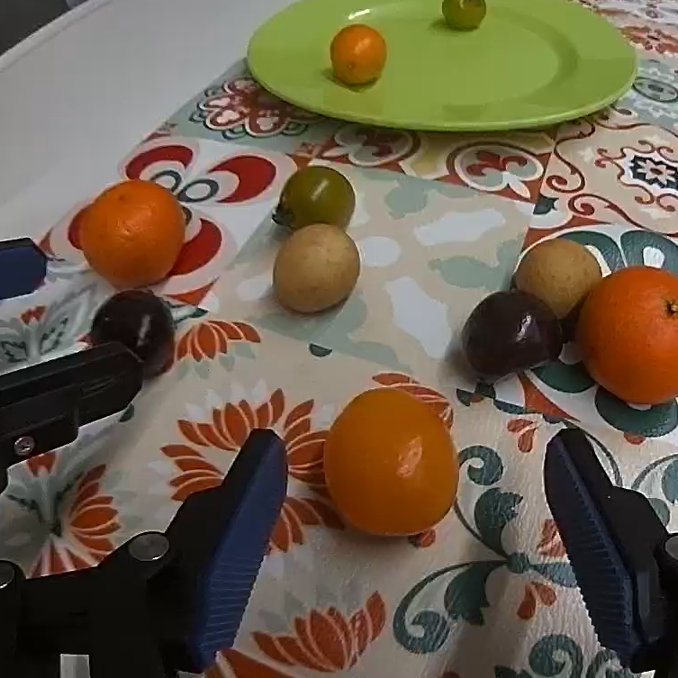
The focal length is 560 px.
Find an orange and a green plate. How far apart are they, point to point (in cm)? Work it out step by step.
Orange: at (393, 461), depth ≈ 12.0 cm
Green plate: at (553, 76), depth ≈ 28.0 cm
Offset in the image plane ≈ 17.3 cm
Depth offset = 28.0 − 12.0 = 16.0 cm
Total distance = √(offset in the image plane² + depth offset²) = √(17.3² + 16.0²) = 23.6 cm
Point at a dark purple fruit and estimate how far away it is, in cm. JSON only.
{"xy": [136, 329], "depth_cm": 15.1}
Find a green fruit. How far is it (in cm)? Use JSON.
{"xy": [465, 9], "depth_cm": 31.2}
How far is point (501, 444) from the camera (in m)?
0.150
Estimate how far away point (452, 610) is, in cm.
11.9
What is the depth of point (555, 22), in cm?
31.9
